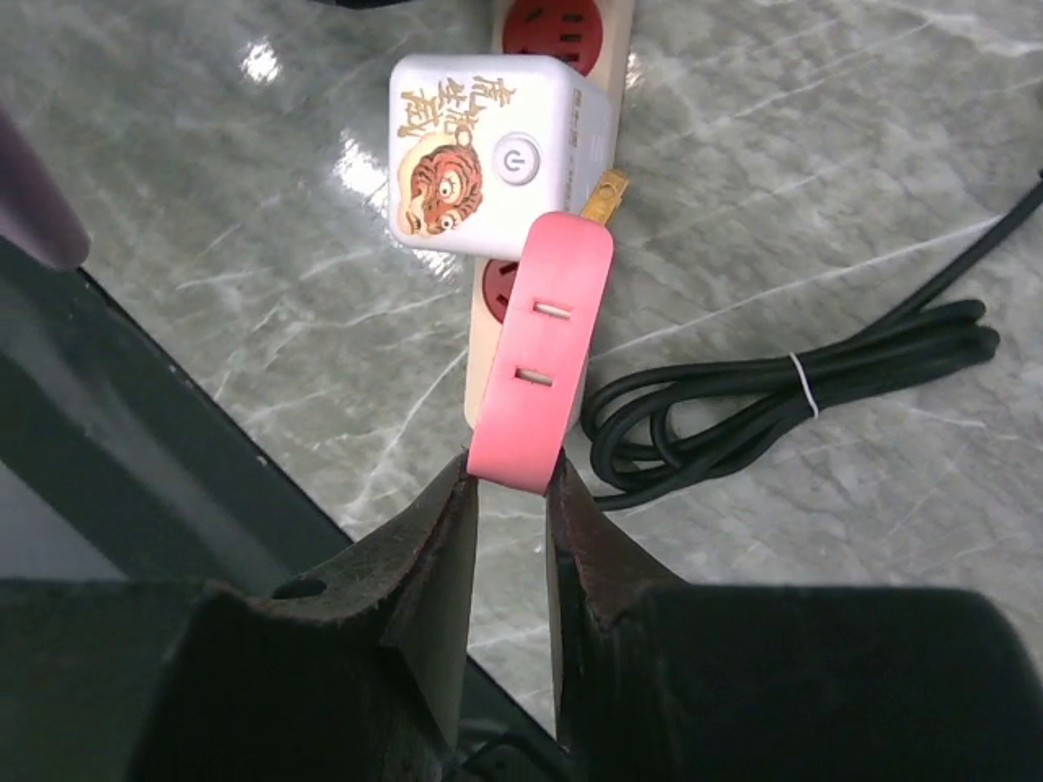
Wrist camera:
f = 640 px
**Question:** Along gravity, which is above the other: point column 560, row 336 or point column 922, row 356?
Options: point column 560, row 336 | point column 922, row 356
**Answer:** point column 560, row 336

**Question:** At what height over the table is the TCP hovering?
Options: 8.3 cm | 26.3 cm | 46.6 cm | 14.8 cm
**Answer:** 14.8 cm

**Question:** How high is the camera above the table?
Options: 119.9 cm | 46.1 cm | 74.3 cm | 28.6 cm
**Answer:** 28.6 cm

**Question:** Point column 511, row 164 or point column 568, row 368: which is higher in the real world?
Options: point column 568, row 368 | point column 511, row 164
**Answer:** point column 568, row 368

